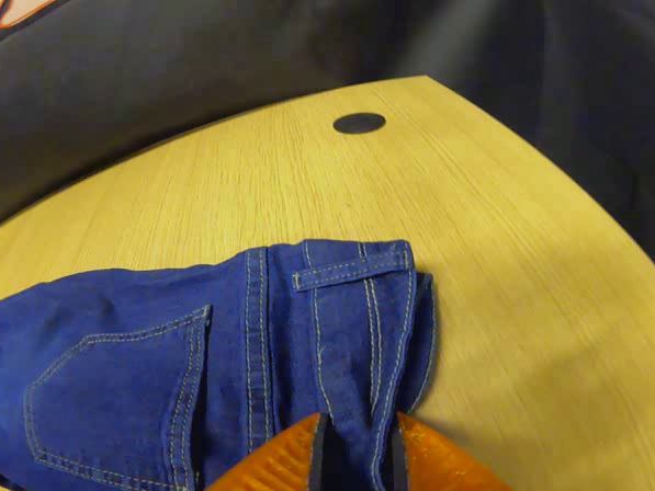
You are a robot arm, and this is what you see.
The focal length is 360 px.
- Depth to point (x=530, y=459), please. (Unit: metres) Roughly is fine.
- 0.11m.
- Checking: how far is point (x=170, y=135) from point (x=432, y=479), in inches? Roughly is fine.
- 21in.
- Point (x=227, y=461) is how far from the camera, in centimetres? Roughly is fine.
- 12cm.
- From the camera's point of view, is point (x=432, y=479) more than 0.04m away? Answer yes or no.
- Yes.
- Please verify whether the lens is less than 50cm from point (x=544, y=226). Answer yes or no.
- Yes.
